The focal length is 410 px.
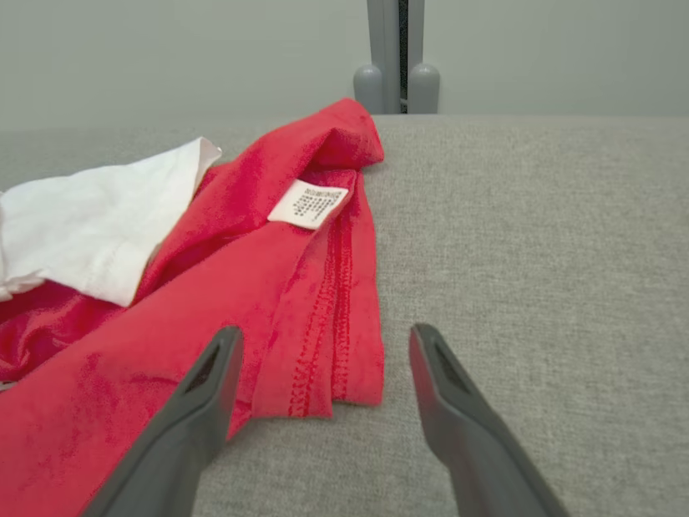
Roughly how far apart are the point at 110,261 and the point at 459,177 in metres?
0.163

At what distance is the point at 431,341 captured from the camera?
99 mm

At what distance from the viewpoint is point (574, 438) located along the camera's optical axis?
119mm

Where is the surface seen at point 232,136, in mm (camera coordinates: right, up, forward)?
(-74, 79, 276)

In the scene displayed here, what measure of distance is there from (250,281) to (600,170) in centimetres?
17.3

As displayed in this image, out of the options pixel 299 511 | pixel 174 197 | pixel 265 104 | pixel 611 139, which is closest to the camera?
pixel 299 511

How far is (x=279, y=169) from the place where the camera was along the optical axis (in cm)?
19.1

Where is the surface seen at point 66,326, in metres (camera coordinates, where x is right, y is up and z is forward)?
(-0.098, -0.024, 0.137)

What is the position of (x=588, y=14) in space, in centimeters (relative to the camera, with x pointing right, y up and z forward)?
(25.5, 25.5, 46.7)

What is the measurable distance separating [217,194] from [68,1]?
58.2 centimetres

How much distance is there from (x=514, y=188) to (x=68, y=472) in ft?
0.677

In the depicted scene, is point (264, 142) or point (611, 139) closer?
point (264, 142)

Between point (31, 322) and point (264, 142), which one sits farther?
point (264, 142)

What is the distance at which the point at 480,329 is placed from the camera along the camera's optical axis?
14.8cm

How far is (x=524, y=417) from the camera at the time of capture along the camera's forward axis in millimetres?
125

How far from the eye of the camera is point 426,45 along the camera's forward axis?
52.3 centimetres

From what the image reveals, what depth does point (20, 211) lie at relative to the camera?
168mm

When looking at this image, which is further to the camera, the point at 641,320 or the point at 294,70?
the point at 294,70

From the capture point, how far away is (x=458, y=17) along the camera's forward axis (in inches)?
19.43

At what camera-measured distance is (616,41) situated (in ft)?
1.573

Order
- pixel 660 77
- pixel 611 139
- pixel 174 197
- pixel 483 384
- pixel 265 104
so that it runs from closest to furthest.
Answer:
pixel 483 384 < pixel 174 197 < pixel 611 139 < pixel 660 77 < pixel 265 104

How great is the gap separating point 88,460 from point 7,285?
71mm

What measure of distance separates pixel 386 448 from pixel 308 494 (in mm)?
27
